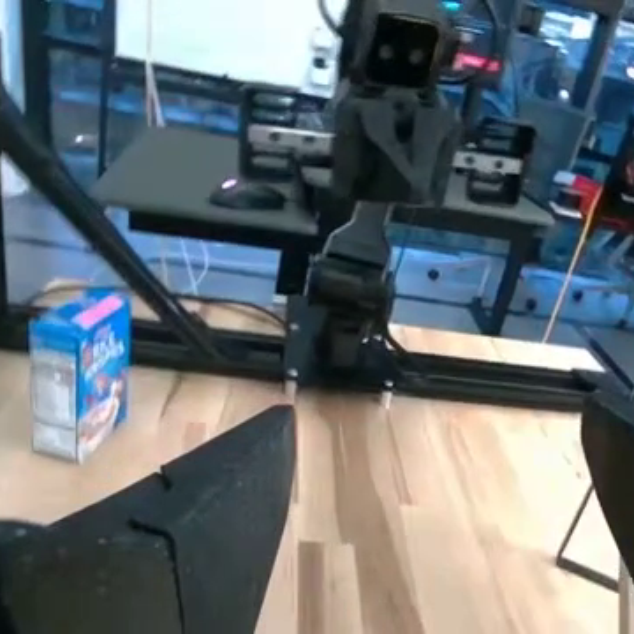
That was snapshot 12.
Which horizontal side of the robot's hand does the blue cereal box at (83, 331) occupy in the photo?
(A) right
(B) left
(B) left

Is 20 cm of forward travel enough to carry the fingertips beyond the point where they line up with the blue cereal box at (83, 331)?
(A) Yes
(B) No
(B) No

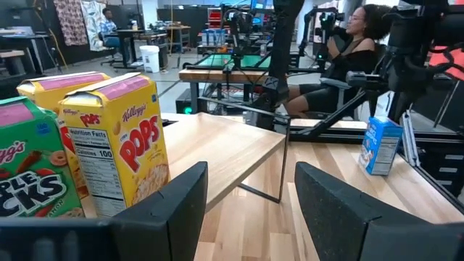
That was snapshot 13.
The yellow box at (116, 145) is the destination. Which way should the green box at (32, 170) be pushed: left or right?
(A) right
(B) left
(A) right

